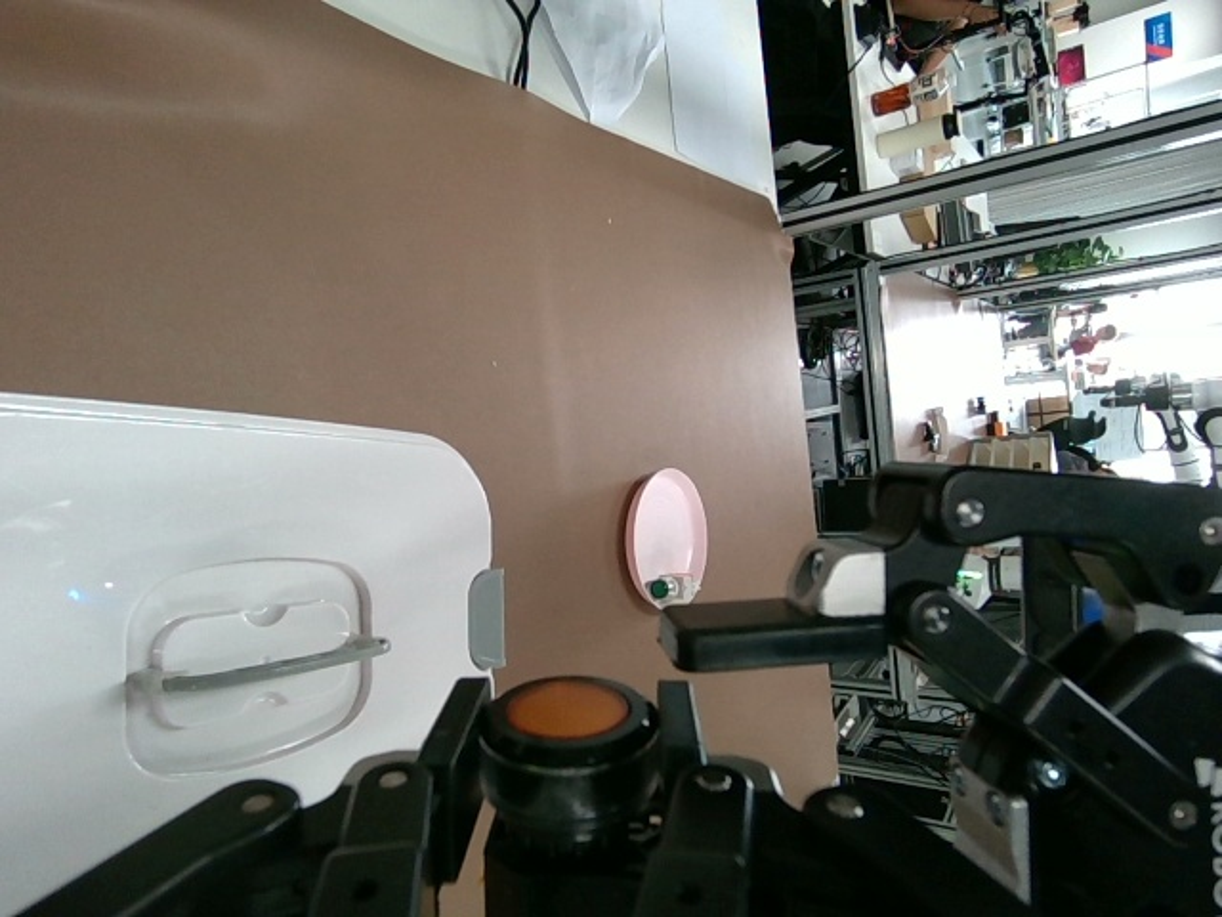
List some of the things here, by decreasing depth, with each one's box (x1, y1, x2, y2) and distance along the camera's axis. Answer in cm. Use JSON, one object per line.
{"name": "white paper sheet", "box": [663, 0, 775, 201], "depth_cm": 118.9}
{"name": "pink plate", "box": [624, 468, 708, 608], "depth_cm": 95.3}
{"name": "white paper sheet", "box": [542, 0, 664, 126], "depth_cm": 90.2}

